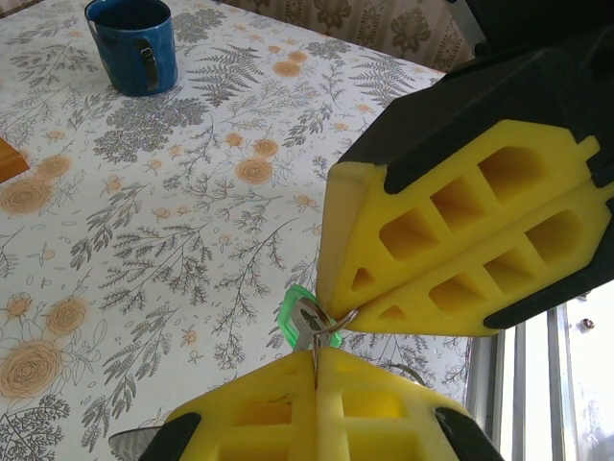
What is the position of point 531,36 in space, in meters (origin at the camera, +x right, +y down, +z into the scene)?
(0.052, -0.046, 0.087)

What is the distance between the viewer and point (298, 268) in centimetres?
34.3

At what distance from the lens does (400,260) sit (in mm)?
81

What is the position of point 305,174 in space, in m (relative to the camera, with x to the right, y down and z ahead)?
(-0.005, -0.063, 0.418)

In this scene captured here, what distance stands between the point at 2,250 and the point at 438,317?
0.371 m

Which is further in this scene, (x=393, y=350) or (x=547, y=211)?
(x=393, y=350)

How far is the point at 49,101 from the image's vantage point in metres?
0.436

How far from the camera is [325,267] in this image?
3.66 inches

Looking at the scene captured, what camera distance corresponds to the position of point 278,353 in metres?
0.294

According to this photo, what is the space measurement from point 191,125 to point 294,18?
0.369 metres

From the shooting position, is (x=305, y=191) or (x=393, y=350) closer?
(x=393, y=350)

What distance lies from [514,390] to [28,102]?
0.583 metres

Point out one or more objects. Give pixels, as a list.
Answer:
- green key [299,318]

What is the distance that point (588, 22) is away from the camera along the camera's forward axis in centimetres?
7.4

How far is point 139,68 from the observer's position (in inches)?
16.69

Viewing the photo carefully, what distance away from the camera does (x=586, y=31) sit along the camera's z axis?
0.074 meters

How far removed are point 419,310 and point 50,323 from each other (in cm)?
30.4

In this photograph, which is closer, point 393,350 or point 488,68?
point 488,68
